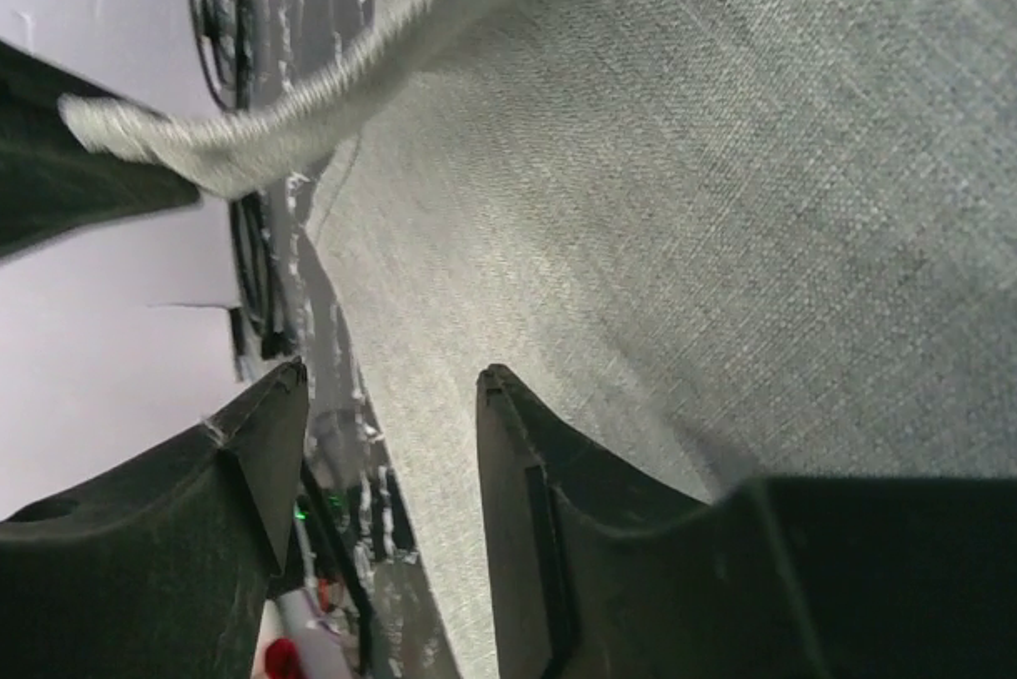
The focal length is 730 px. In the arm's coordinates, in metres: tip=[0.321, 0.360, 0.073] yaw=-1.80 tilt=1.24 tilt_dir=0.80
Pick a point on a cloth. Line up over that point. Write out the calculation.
Cloth: at (719, 117)
Spot straight below the gripper: (590, 339)
Offset right in the image ≈ 0.031 m
Offset up in the image ≈ 0.053 m
Image right, in the arm's axes = (cos(yaw), sin(yaw)) = (cos(-1.80), sin(-1.80)) = (-0.227, -0.974)
Image up, in the arm's axes = (-sin(yaw), cos(yaw)) = (0.974, -0.227)
Move = offset right × image right + offset up × image up = 0.031 × (-0.227, -0.974) + 0.053 × (0.974, -0.227) = (0.045, -0.042) m
Target = tip + move = (0.321, 0.360) + (0.045, -0.042) = (0.366, 0.318) m
Length of the move = √(0.045² + (-0.042)²) = 0.062 m
Lined up before moving (within 0.02 m)? 0.062 ≥ 0.02, so no
